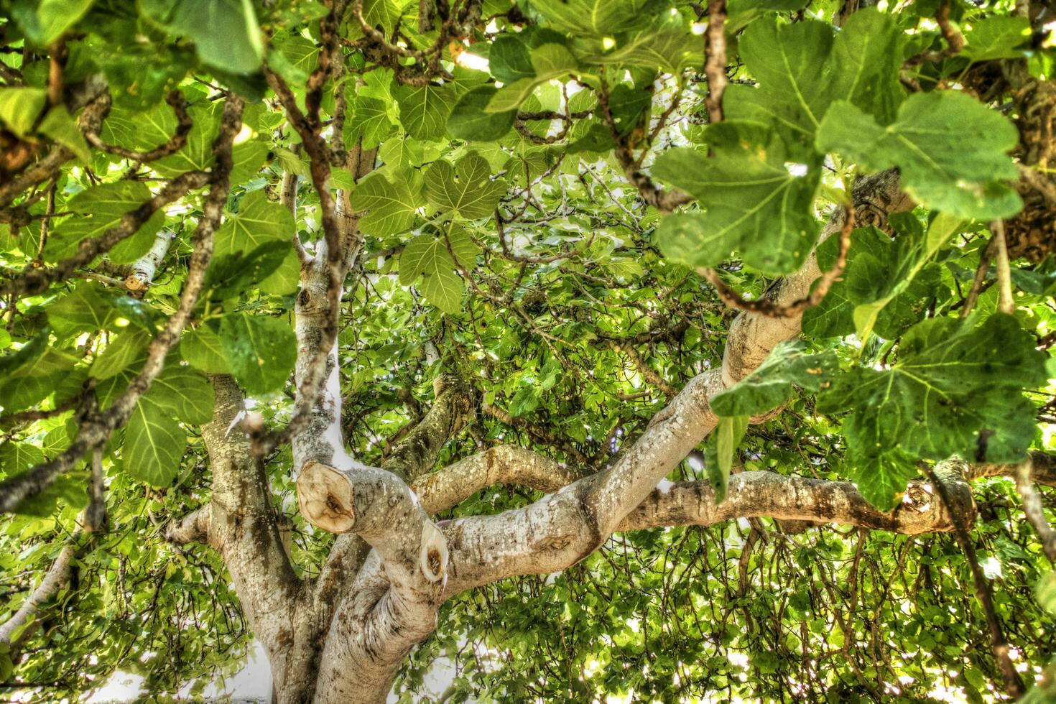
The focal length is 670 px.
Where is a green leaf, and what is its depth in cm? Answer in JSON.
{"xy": [946, 394], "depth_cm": 63.7}
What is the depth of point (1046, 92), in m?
0.605
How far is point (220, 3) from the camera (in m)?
0.493
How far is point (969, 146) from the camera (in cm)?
49.9
